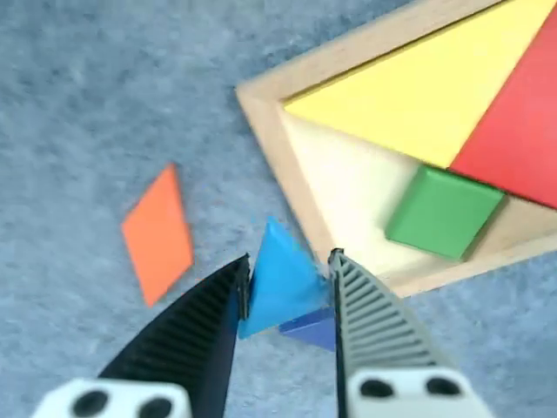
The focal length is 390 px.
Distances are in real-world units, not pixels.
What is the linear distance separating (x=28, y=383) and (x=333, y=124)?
0.776 feet

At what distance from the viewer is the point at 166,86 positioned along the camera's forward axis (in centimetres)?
14.8

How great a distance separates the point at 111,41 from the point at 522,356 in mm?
251

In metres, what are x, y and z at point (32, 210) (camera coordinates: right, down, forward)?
(-0.110, 0.001, 0.176)

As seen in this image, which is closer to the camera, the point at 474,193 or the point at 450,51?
the point at 450,51

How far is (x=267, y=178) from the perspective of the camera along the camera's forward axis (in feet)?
0.545

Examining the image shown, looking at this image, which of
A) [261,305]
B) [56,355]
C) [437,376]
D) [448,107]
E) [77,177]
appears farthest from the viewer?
[56,355]

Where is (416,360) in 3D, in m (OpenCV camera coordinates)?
(0.028, 0.031, 0.082)

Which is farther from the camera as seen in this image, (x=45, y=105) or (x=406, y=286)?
(x=406, y=286)

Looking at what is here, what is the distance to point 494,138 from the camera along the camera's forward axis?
0.147 metres

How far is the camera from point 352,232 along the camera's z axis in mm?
174

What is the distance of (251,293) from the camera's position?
123 mm

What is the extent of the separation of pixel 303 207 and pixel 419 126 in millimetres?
57

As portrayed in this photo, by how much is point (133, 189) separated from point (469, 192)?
0.139m

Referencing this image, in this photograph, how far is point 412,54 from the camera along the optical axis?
0.442ft

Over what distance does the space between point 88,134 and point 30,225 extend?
0.185 feet

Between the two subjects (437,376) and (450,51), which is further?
(450,51)

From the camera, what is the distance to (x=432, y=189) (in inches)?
6.22

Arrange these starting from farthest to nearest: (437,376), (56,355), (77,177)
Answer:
(56,355) > (77,177) > (437,376)

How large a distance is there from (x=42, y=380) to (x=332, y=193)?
0.208 metres

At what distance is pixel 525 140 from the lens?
0.147m

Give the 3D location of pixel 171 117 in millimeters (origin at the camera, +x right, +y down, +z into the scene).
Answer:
(-43, -36, 154)

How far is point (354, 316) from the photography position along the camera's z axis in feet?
0.318
